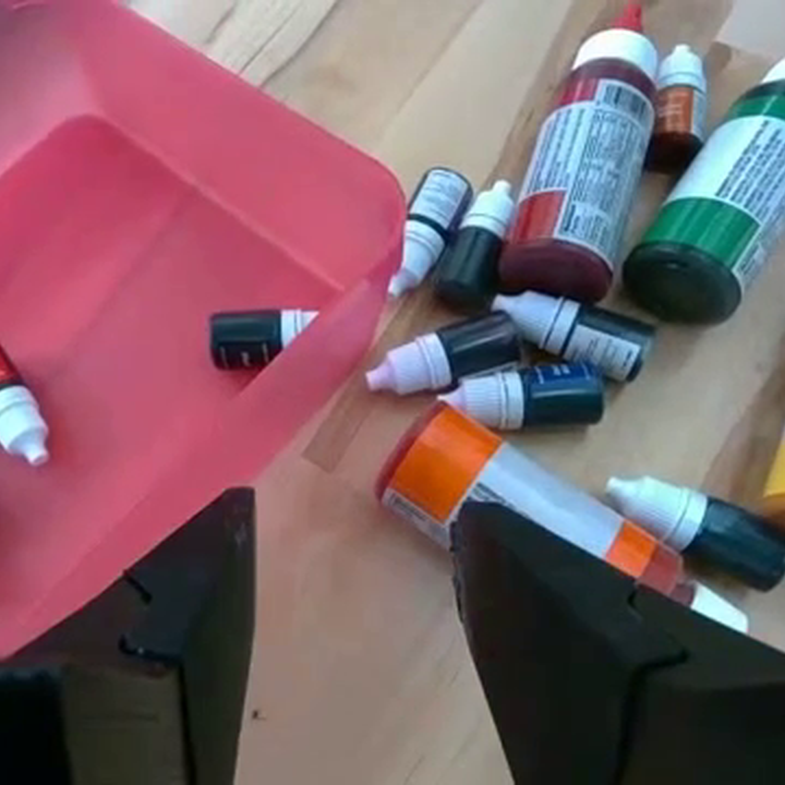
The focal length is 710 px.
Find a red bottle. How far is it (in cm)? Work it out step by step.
Position in the image: (561, 258)
Edge pixels: (538, 138), (641, 168)
Size in pixels = √((641 − 538)² + (168 − 138)²) = 107 px
Real size ≈ 3.3 cm
Depth = focal length × real size ÷ size in pixels = 710 × 3.3 ÷ 107 = 21.9 cm
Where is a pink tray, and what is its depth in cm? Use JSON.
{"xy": [22, 184], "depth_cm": 28.4}
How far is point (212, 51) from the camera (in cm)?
29.6
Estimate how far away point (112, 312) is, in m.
0.26
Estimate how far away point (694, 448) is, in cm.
21.2
